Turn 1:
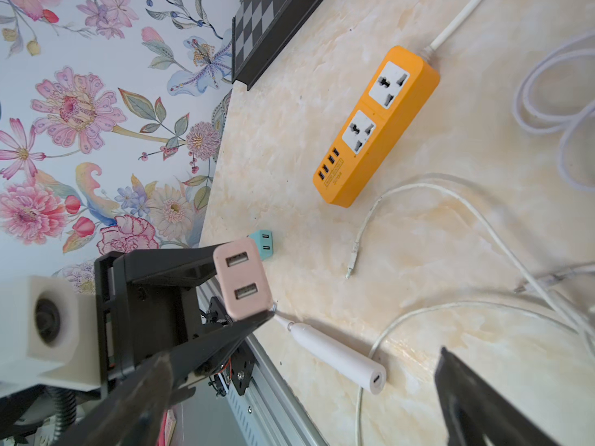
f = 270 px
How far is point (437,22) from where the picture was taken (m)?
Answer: 0.26 m
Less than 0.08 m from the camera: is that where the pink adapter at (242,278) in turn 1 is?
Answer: no
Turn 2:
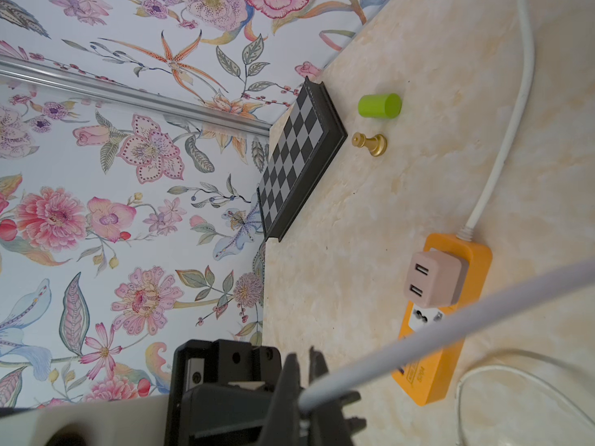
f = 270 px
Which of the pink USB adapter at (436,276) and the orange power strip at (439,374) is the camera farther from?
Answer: the orange power strip
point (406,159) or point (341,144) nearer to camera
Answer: point (406,159)
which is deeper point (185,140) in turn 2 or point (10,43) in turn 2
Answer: point (185,140) in turn 2
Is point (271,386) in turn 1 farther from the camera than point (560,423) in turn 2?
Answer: yes
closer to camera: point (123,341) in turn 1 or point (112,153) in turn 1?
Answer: point (123,341) in turn 1
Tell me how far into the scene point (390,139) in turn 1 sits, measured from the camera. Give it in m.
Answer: 0.27 m
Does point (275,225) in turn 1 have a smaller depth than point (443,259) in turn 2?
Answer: no
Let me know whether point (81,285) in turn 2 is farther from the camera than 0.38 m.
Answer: yes
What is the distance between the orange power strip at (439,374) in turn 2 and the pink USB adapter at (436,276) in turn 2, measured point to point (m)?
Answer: 0.11 m
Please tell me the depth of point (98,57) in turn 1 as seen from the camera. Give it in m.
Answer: 0.56 m
